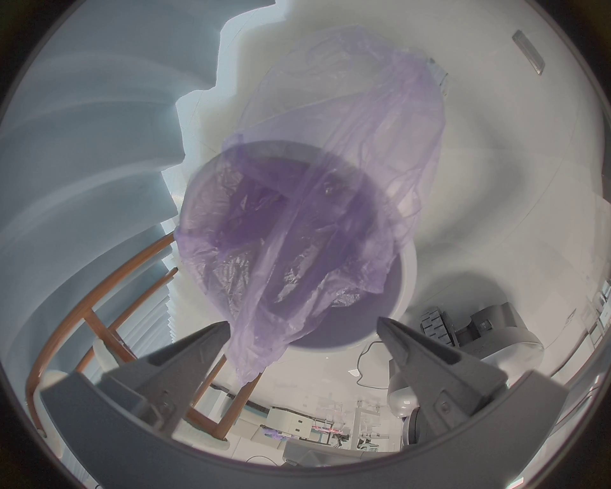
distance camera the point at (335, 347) 0.165 meters
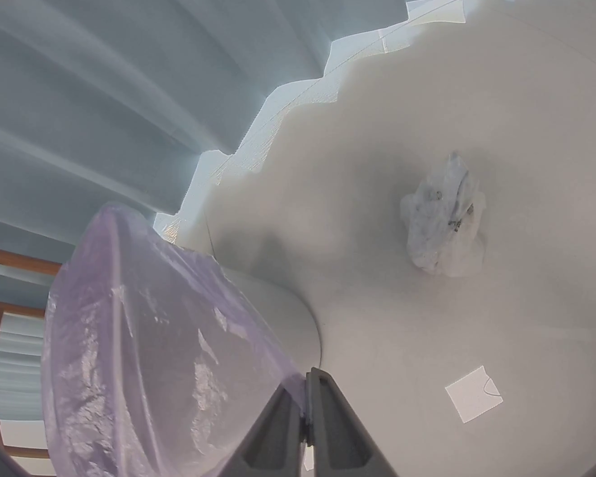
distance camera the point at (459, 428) 0.154 meters
